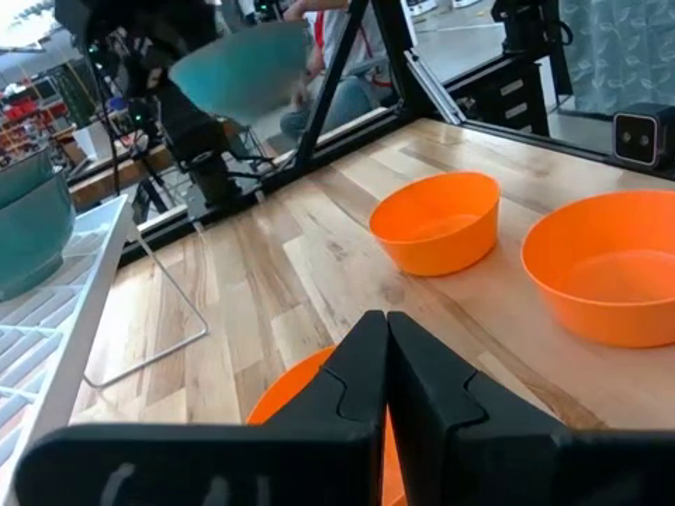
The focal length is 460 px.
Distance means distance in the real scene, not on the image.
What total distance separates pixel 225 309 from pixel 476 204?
0.919 ft

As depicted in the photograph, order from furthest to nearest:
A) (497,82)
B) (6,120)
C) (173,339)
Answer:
(6,120), (497,82), (173,339)

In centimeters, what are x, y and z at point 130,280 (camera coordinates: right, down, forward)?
(-30.1, 4.0, 66.7)

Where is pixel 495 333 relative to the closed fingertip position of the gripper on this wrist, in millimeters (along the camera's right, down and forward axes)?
(98, 37, 206)

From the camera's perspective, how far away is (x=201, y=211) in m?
0.73

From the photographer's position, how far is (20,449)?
0.456 ft

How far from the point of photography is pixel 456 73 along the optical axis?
790mm

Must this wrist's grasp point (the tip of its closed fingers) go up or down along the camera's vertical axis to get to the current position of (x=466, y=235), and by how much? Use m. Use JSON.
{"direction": "up", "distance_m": 0.034}

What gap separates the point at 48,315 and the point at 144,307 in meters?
0.33

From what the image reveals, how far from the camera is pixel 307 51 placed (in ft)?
1.15

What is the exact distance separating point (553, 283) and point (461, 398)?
11.48 inches

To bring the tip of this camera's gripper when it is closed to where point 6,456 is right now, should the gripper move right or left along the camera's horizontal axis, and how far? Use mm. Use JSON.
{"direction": "left", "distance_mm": 128}

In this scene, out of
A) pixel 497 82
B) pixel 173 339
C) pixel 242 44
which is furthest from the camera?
pixel 497 82

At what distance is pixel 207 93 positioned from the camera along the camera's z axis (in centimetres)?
34.1

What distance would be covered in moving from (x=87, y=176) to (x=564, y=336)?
195.5 centimetres

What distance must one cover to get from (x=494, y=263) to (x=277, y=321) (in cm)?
20.4

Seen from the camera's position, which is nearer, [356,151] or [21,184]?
[21,184]

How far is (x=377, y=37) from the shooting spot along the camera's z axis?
772mm

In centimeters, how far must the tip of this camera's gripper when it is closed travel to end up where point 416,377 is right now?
3.5

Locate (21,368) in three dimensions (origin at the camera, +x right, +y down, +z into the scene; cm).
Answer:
(-14.5, 5.3, 21.1)

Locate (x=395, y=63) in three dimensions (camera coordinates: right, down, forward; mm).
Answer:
(96, -309, 742)

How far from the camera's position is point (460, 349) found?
31.7 centimetres

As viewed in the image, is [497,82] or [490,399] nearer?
[490,399]

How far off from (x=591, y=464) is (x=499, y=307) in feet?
1.04

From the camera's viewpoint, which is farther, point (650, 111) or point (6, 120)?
point (6, 120)

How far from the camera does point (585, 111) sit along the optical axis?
7.757 ft

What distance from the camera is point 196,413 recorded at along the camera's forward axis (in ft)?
1.21
